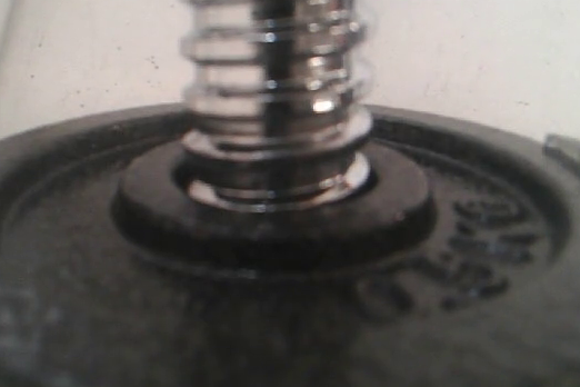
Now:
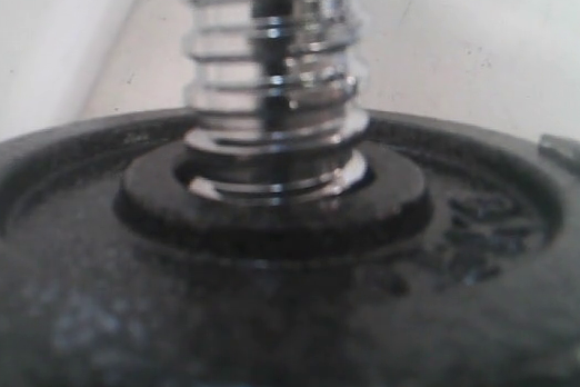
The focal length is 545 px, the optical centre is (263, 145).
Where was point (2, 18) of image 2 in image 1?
out of view
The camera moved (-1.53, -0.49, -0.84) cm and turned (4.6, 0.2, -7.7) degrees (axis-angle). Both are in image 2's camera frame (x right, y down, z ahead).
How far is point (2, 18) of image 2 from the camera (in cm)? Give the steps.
Same point in image 1: out of view, so can't triangulate
Depth by eye ≈ 16.3 cm
